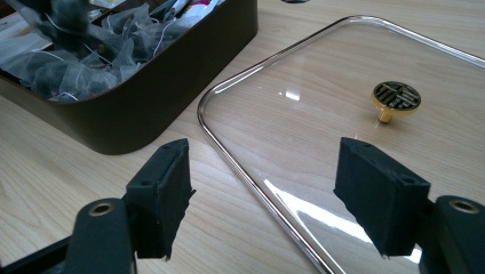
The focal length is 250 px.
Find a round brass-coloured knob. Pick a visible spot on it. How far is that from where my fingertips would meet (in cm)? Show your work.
Where the fingertips would meet: at (261, 151), depth ≈ 11.2 cm
Round brass-coloured knob: at (396, 98), depth ≈ 18.3 cm
Ahead = object depth - fingertip depth = 18.3 - 11.2 = 7.1 cm
Right of the fingertips ≈ 10.5 cm
Down from the fingertips ≈ -3.5 cm
Straight-line distance = sqrt(ahead^2 + right^2 + down^2) = sqrt(7.1^2 + 10.5^2 + (-3.5)^2) = 13.1 cm
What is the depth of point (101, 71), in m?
0.186
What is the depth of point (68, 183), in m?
0.198
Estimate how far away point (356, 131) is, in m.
0.203
